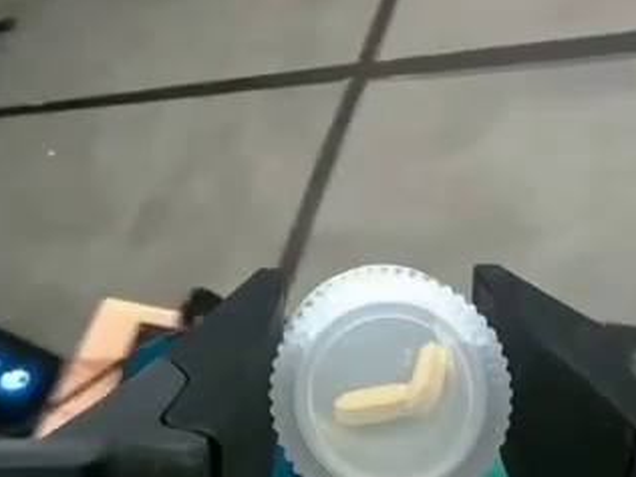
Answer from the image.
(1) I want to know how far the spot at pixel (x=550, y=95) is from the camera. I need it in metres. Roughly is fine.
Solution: 1.6m
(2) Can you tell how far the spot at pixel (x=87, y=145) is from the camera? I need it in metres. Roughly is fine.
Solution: 2.8m
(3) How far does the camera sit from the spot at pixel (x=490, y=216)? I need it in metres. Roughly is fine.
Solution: 1.6m
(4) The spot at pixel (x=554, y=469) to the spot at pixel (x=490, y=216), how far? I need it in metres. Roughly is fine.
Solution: 1.5m
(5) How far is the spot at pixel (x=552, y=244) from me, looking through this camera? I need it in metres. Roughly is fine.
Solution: 1.4m
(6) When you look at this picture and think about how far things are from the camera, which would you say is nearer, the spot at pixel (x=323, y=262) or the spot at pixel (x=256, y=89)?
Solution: the spot at pixel (x=323, y=262)
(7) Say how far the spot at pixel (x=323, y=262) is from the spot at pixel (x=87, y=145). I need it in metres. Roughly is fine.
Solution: 1.5m
